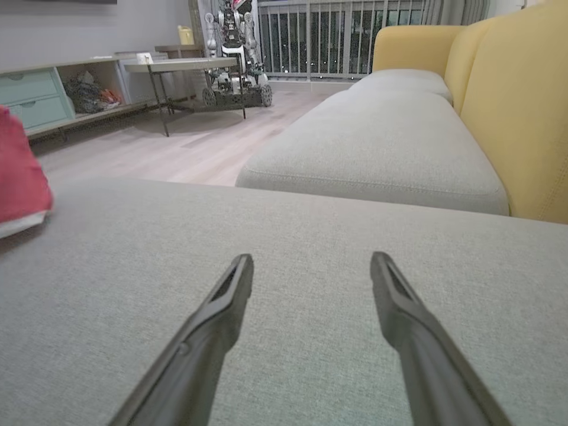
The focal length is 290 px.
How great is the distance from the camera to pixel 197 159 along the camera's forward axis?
1.665 meters

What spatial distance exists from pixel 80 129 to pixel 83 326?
104.16 inches

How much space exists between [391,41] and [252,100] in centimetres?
126.7

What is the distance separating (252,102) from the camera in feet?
8.962

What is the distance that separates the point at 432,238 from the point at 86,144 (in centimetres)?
230.9

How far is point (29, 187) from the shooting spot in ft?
1.209

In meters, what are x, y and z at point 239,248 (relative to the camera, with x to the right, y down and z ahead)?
(-0.045, 0.037, 0.304)

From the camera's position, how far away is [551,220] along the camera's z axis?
43.4cm

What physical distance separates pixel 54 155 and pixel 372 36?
3.005 metres

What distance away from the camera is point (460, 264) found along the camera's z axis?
0.261 meters

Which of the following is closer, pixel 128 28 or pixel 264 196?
pixel 264 196

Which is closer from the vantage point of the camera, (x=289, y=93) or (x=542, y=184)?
(x=542, y=184)

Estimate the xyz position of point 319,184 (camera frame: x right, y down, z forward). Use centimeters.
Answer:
(7.1, -5.6, 58.2)

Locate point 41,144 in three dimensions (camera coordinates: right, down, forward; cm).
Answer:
(-164.0, -46.3, 206.0)

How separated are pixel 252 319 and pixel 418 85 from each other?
1523 mm

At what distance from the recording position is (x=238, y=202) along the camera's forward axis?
1.324ft

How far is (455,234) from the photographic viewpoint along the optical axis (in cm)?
30.3

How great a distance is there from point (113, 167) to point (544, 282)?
1.825m

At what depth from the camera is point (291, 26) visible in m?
3.310

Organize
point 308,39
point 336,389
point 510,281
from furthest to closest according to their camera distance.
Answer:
point 308,39, point 510,281, point 336,389

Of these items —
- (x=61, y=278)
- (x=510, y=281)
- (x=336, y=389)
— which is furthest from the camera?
(x=61, y=278)

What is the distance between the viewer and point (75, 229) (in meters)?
0.368

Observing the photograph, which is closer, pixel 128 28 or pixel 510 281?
pixel 510 281
